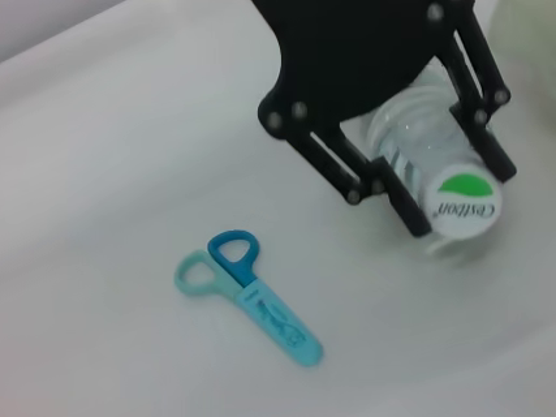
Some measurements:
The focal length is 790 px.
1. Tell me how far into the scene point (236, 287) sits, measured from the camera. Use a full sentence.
Seen from the camera, point (236, 287) lies at a depth of 43.5 centimeters.
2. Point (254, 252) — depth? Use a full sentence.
Looking through the camera, point (254, 252) is about 45.5 centimeters away.
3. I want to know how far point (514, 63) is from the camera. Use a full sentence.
The estimated depth of point (514, 63) from the camera is 42.4 centimeters.
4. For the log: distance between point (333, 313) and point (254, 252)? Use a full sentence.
A straight line from point (333, 313) to point (254, 252) would be 7.3 centimeters long.
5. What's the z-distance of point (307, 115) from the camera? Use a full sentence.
Relative to the camera, point (307, 115) sits at a depth of 31.6 centimeters.
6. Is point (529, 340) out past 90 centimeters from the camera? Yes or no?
no
